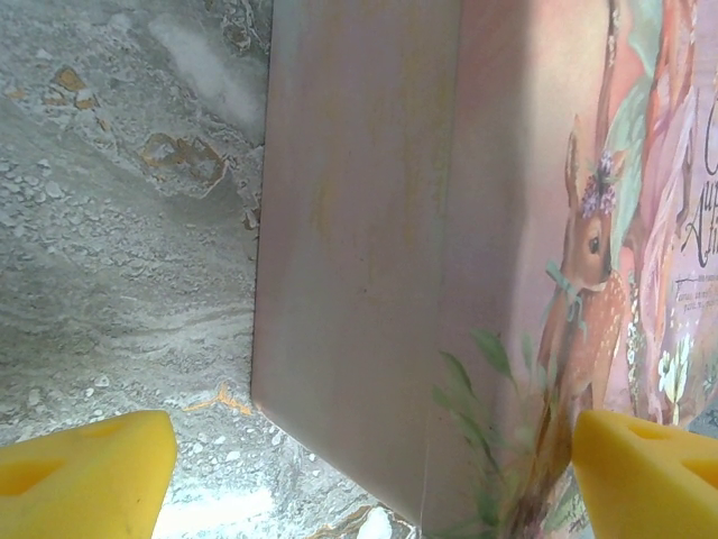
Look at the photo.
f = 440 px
**Question:** Measure the straight-line distance from the surface at <11, 277> to the surface at <509, 311>. [cm] Tell me briefly.
**Answer:** About 10.4 cm.

**Question:** which of the surface at <509, 311> and the surface at <11, 277> does the camera see from farther away
Tell me briefly.
**Answer:** Looks like the surface at <11, 277>.

**Question:** Report the depth value at the surface at <228, 173>. [cm] Tell me briefly.
**Answer:** That's 12.5 cm.

**Question:** I need to know: is the surface at <441, 486> nearer the camera than the surface at <313, 221> is?
**Answer:** Yes.

**Question:** Distance of the surface at <47, 240> from the lens? [cm] Tell me briefly.
**Answer:** It's 9.9 cm away.

**Question:** distance from the surface at <313, 221> to the surface at <441, 486>? [cm] Tell me briefly.
**Answer:** I'd say 6.6 cm.

**Question:** What's the camera depth reading for the surface at <367, 371>? [cm] Tell me briefly.
**Answer:** Looks like 9.7 cm.

